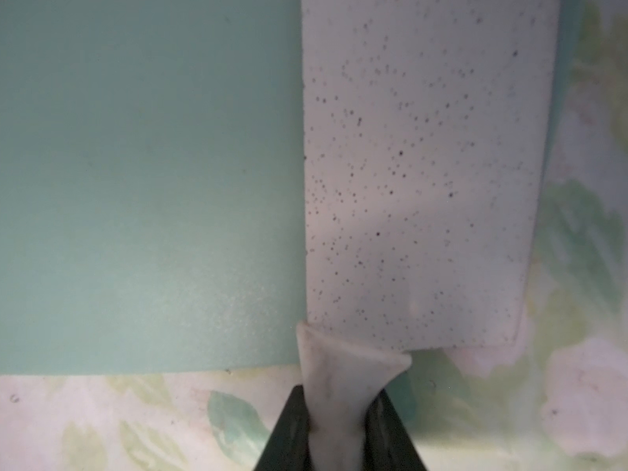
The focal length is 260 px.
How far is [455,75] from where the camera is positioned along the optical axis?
0.072 m

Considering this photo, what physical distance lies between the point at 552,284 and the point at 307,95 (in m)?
0.094

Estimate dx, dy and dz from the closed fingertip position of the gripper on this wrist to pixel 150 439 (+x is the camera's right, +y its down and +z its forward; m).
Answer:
(-0.072, 0.024, 0.015)

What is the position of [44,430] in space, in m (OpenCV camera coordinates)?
(-0.111, 0.075, 0.114)

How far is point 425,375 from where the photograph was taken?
0.296ft

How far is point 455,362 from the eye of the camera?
8.8cm

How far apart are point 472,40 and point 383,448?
0.102 m

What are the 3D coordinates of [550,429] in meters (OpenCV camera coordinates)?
(0.085, 0.066, 0.089)

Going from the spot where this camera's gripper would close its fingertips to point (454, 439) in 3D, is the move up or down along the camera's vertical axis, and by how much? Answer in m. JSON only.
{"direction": "down", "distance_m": 0.018}

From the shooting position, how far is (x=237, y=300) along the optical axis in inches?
3.60

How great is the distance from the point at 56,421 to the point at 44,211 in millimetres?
82

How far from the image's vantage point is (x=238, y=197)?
85 millimetres

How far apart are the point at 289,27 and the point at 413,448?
109 mm

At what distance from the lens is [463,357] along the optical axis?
88mm

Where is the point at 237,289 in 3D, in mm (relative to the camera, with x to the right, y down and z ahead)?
(-26, 17, 91)

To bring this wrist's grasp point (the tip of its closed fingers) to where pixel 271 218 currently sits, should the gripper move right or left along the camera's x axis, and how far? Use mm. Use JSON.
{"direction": "left", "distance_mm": 19}

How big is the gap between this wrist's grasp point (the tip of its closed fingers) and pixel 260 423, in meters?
0.031

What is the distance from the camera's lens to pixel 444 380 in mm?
90

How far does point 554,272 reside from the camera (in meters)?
0.080

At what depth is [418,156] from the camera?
0.076 meters

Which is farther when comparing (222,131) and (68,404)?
(68,404)

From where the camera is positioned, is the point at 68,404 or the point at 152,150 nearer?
the point at 152,150

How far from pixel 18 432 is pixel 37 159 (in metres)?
0.108
